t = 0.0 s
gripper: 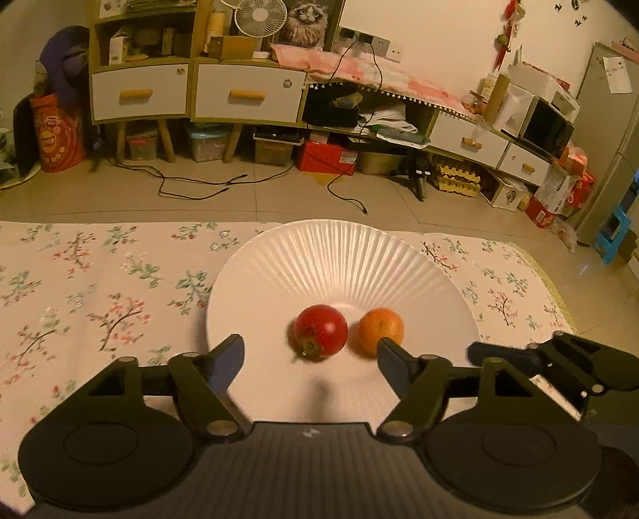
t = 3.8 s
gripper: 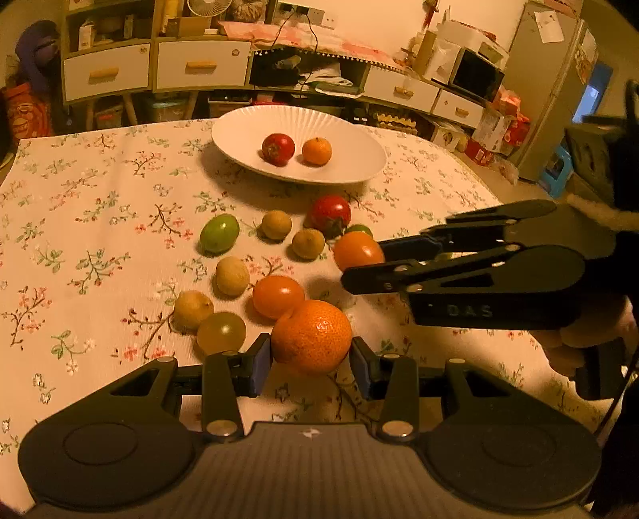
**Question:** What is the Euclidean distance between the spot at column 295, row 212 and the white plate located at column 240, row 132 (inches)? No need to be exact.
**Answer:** Approximately 6 inches.

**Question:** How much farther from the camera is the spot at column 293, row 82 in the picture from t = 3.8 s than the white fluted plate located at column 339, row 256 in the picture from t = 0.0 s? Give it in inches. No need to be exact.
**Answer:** 32 inches.

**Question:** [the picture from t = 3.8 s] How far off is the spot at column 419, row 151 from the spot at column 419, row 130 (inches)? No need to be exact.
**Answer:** Approximately 52 inches.

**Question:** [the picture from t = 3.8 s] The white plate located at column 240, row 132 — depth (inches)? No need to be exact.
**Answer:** Approximately 13 inches.

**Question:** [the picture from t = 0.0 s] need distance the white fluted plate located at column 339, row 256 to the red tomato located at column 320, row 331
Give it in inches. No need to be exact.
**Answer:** Approximately 4 inches.

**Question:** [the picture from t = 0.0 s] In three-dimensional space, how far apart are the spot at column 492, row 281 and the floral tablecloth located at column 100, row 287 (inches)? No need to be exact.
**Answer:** Approximately 17 inches.

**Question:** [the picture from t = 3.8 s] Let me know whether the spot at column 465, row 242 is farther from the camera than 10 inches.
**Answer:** No.

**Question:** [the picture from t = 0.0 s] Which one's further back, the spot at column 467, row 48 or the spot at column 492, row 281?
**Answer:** The spot at column 467, row 48.

